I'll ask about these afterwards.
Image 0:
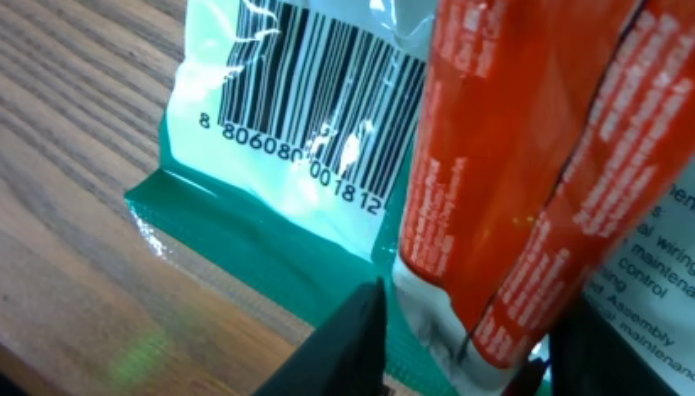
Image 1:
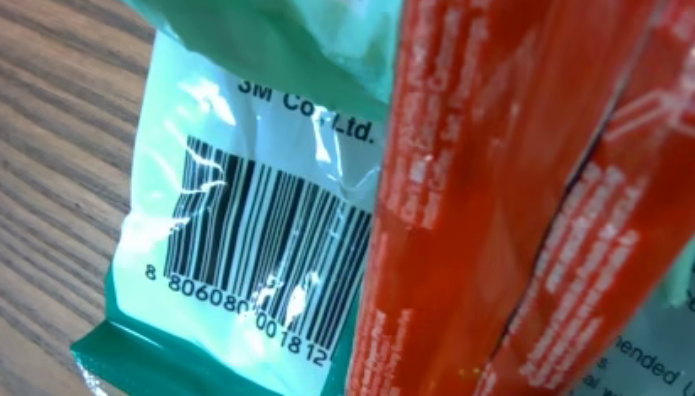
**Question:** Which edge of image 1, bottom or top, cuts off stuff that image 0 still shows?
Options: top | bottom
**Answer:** bottom

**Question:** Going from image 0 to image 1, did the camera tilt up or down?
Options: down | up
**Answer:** up

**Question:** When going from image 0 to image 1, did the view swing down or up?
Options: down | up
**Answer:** up

